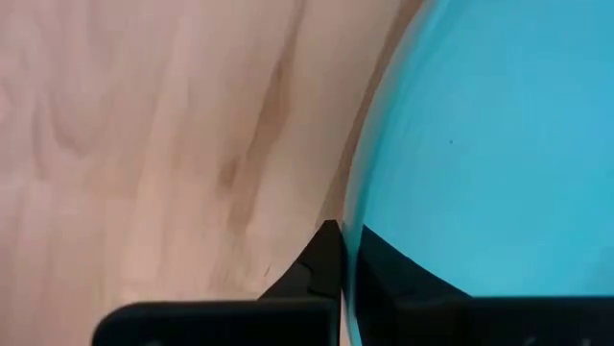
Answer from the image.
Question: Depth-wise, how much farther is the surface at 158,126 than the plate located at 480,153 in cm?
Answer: About 2.2 centimeters.

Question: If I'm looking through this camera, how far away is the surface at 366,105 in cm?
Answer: About 16.6 centimeters.

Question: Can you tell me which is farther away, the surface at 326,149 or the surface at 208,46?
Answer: The surface at 326,149.

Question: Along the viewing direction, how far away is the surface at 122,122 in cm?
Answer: About 14.8 centimeters.

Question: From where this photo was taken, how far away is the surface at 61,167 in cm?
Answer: About 15.0 centimeters.

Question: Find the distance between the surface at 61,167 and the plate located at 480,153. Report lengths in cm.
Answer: About 19.4 centimeters.

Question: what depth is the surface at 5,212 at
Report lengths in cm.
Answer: About 15.2 centimeters.

